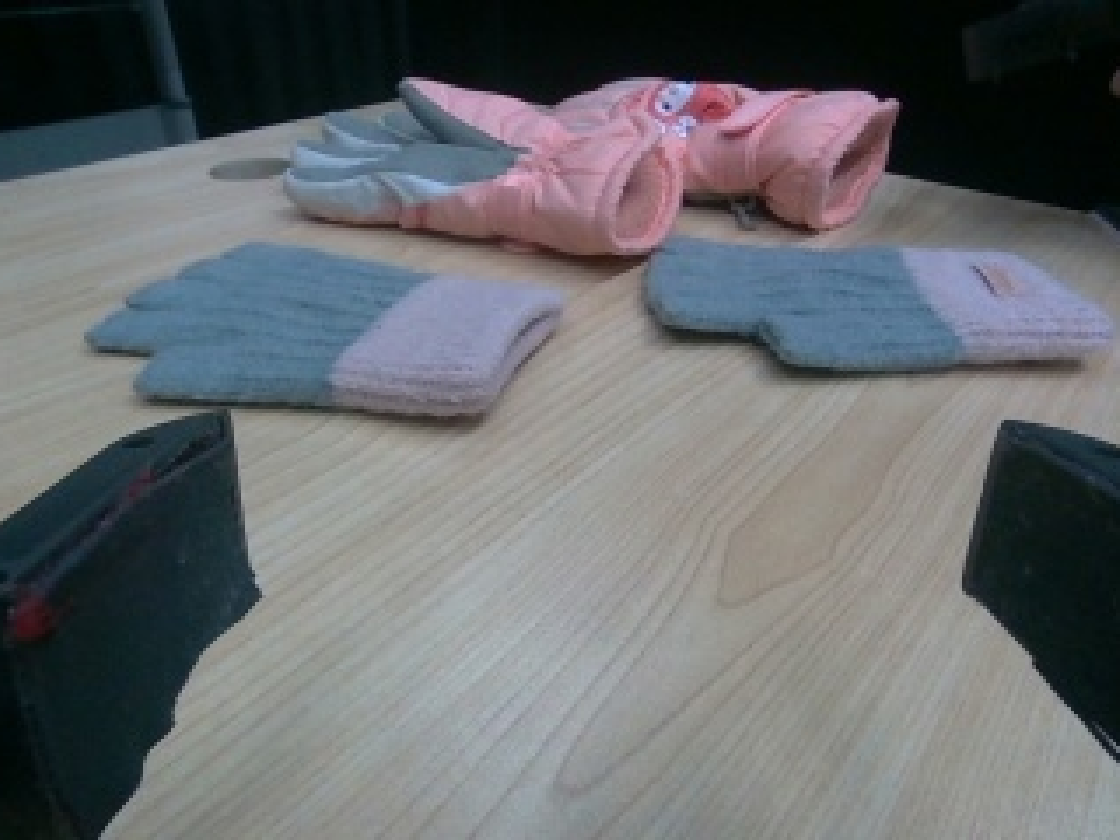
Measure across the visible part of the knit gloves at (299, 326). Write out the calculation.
Actual size ≈ 16.1 cm
Opposite edges: (107, 315), (544, 342)
Apparent size = √((544 − 107)² + (342 − 315)²) = 438 px
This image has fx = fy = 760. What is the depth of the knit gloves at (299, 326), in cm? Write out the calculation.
Distance = focal length × actual size / apparent size = 760 × 16.1 / 438 = 27.9 cm
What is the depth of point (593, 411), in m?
0.240
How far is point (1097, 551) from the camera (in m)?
0.074
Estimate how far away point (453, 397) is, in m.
0.227
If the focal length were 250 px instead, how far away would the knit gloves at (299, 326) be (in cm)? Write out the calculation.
Distance = focal length × actual size / apparent size = 250 × 16.1 / 438 = 9.2 cm
